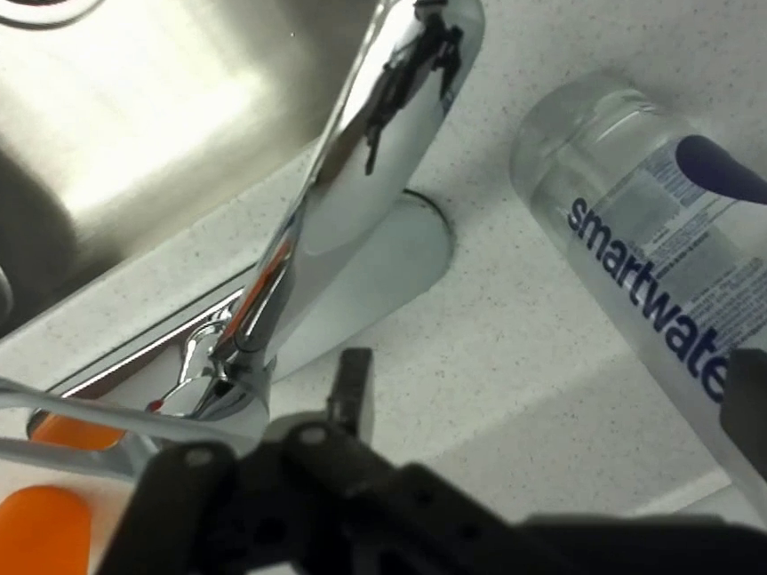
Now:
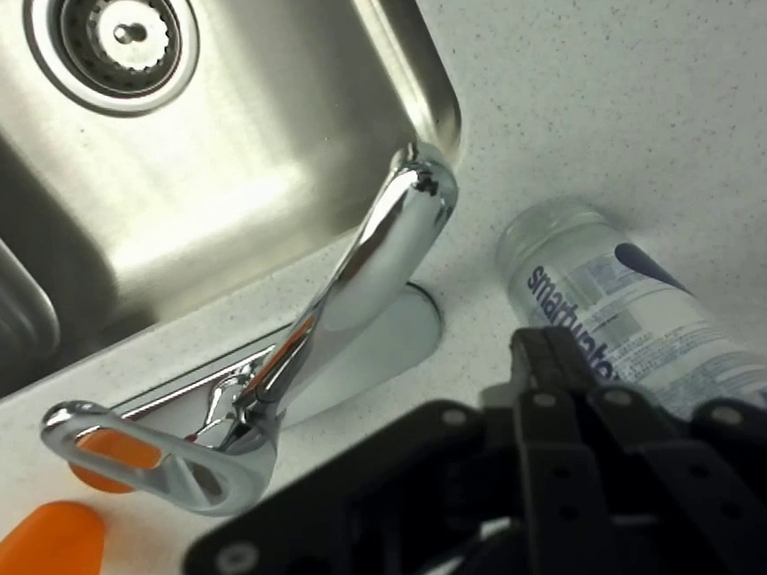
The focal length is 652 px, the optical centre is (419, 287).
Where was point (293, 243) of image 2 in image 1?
[267, 161]
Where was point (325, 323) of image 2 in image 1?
[306, 245]
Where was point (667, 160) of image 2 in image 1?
[719, 0]
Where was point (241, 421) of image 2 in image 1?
[221, 378]
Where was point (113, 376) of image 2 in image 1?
[65, 339]
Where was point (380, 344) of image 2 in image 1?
[381, 269]
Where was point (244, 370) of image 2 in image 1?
[223, 315]
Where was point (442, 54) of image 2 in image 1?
out of view
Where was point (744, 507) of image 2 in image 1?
on the gripper
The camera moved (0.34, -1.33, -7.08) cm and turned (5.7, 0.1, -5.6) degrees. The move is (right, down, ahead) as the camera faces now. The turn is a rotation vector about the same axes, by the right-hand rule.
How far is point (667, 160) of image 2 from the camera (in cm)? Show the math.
Match in image 1: (719, 0)
Lens distortion: small
Corrected for the turn = (719, 0) rotated by (-5.7, -0.1, 5.6) degrees = (730, 103)
Disparity in x = 730 - 667 = 63 px
Pixels from centre = 730 - 419 = 311 px
Depth = (focal length * move right - pixels from centre * move ahead) / disparity = (652 * 0.34 - 311 * (-7.08)) / 63 = (221.68 - (-2201.88)) / 63 = 2423.56 / 63 = 38.5 cm
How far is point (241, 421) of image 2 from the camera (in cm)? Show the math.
Match in image 1: (221, 378)
Lens distortion: small
Corrected for the turn = (221, 378) rotated by (-5.7, -0.1, 5.6) degrees = (205, 425)
Disparity in x = 205 - 241 = -36 px
Pixels from centre = 205 - 419 = -214 px
Depth = (focal length * move right - pixels from centre * move ahead) / disparity = (652 * 0.34 - (-214) * (-7.08)) / (-36) = (221.68 - 1515.12) / (-36) = -1293.44 / (-36) = 35.9 cm
